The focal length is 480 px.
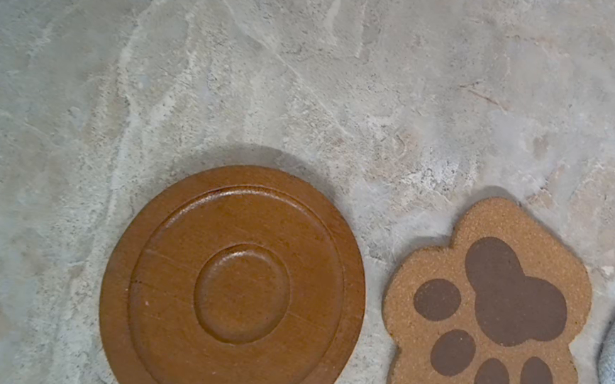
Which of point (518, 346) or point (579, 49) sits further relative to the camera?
point (579, 49)

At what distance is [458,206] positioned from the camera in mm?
249

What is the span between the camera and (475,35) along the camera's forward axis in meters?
0.257

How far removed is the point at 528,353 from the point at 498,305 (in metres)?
0.029

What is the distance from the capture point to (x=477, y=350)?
23.8cm

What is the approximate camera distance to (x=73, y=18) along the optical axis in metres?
0.244

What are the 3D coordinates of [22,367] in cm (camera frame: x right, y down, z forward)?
(-10.8, 6.4, 23.2)

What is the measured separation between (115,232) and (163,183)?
27mm

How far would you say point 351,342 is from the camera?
23.2 cm

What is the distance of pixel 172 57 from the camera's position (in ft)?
0.804

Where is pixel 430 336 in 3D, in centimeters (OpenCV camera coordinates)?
(6.3, 6.8, 23.8)

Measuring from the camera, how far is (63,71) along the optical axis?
0.242m

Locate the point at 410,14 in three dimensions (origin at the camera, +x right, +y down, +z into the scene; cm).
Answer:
(5.8, -9.3, 25.5)

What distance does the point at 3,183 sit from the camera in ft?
0.777

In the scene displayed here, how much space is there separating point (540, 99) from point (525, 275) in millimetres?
97

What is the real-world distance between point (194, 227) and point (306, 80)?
0.276 ft

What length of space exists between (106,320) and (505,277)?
18.4cm

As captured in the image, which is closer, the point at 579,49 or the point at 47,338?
the point at 47,338

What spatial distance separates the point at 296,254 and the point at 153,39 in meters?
0.116

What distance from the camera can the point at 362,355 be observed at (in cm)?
24.0
